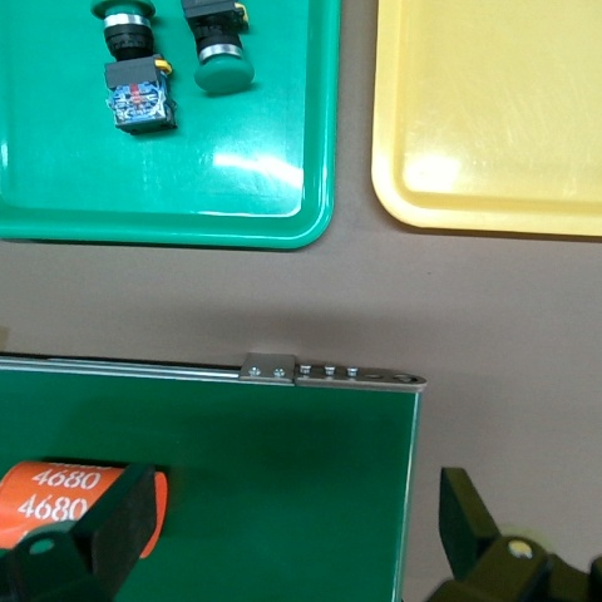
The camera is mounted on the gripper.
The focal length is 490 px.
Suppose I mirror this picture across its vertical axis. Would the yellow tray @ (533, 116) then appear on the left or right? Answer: left
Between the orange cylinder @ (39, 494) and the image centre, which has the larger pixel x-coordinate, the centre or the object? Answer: the centre
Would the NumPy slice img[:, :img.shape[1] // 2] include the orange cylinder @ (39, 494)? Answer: yes
